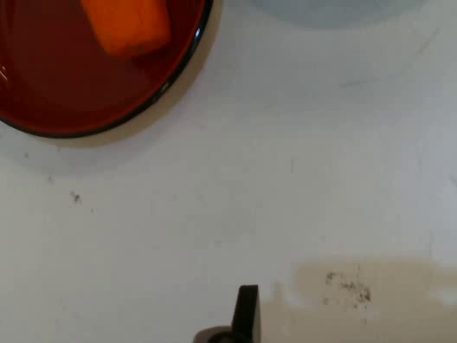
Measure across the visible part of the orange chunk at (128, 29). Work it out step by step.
True size ≈ 5.5 cm
Endpoints: (93, 29), (170, 29)
Size in pixels = 170 - 93 = 77 px
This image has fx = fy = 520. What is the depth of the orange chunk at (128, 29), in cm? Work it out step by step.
Depth = focal length · true size / size in pixels = 520 · 5.5 / 77 = 37.1 cm
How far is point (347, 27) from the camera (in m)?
0.385
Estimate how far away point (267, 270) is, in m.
0.397
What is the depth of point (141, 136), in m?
0.427
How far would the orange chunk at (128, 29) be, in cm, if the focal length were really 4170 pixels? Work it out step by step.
Depth = focal length · true size / size in pixels = 4170 · 5.5 / 77 = 297.9 cm
